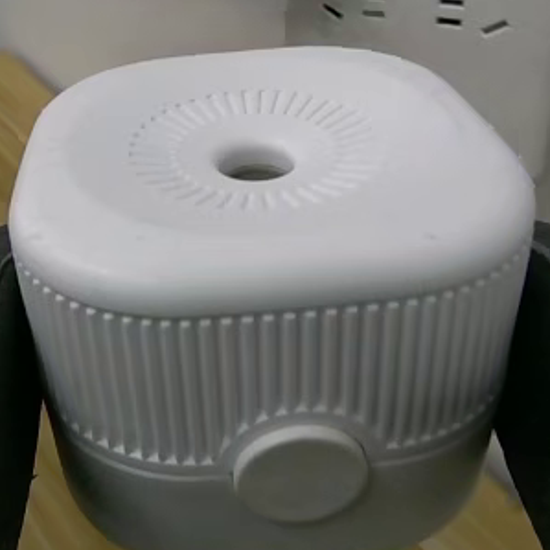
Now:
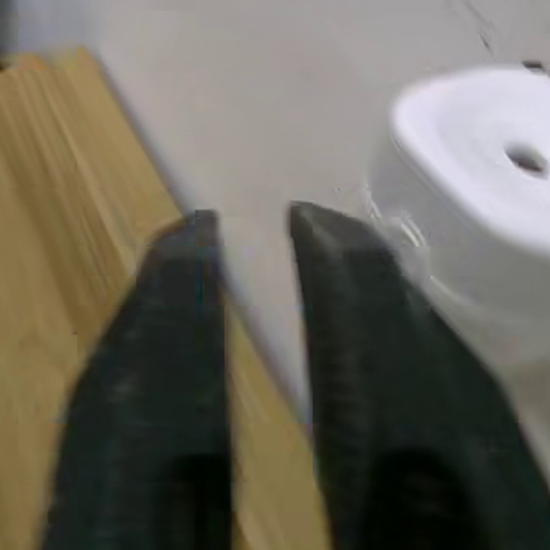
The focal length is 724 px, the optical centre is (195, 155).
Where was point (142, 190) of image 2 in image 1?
hidden
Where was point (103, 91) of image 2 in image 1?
[28, 78]
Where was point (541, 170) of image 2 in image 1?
moved
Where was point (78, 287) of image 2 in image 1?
hidden
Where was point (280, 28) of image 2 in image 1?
out of view
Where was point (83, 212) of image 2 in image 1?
hidden
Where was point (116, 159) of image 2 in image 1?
hidden
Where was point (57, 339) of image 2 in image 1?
hidden
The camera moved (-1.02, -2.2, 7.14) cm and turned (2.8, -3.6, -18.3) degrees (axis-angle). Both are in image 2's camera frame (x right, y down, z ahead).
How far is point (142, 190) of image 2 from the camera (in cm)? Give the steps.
Same point in image 1: hidden, so can't triangulate
Estimated depth ≈ 49.3 cm
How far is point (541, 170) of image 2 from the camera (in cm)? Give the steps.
Same point in image 1: it moved, so can't triangulate
Estimated depth ≈ 14.8 cm
